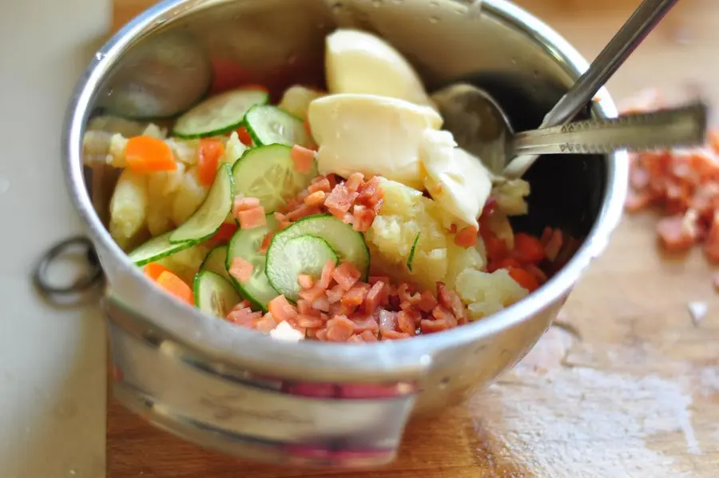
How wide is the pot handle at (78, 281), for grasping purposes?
2.9 cm
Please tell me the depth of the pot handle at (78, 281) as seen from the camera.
42.9 cm
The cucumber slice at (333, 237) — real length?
3.3 cm
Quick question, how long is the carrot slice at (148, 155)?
2.0 cm
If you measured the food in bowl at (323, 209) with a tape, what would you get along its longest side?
18.2 cm
